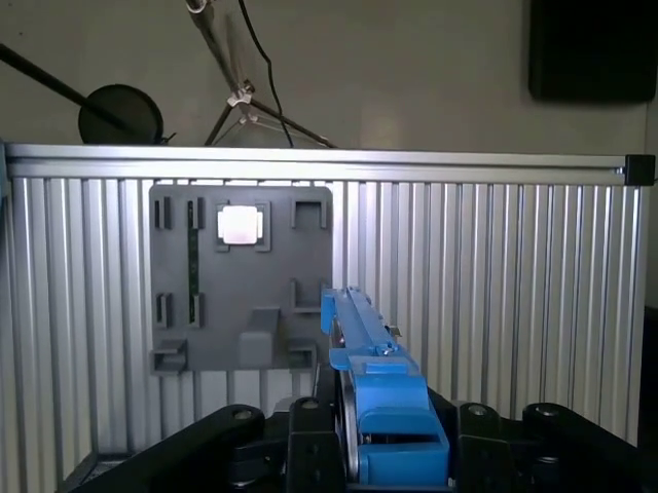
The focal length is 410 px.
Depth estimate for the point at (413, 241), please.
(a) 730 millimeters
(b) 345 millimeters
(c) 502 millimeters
(c) 502 millimeters
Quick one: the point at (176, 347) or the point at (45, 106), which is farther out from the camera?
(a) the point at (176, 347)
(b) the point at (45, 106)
(b) the point at (45, 106)
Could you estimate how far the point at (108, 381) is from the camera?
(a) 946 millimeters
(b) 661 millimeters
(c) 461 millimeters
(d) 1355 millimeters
(c) 461 millimeters
